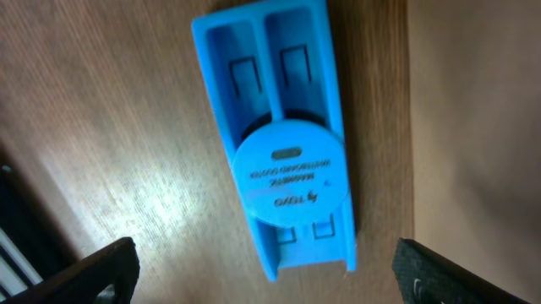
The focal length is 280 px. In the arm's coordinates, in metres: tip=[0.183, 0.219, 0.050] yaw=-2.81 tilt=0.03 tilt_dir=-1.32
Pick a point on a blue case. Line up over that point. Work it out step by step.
Blue case: at (264, 42)
Going straight down, the gripper lands at: (268, 196)
Offset right in the picture ~ -0.002 m
Offset up in the picture ~ 0.066 m
Picture right, in the arm's axes = (cos(yaw), sin(yaw)) = (cos(-2.81), sin(-2.81)) = (-0.946, -0.326)
Picture up, in the arm's axes = (-sin(yaw), cos(yaw)) = (0.326, -0.946)
Move = offset right * picture right + offset up * picture up = -0.002 * (-0.946, -0.326) + 0.066 * (0.326, -0.946) = (0.023, -0.062) m
New position = tip + move = (0.183, 0.219) + (0.023, -0.062) = (0.206, 0.157) m
Distance to move = sqrt(0.023**2 + (-0.062)**2) = 0.066 m
Lined up already (within 0.02 m)? 0.066 >= 0.02, so no
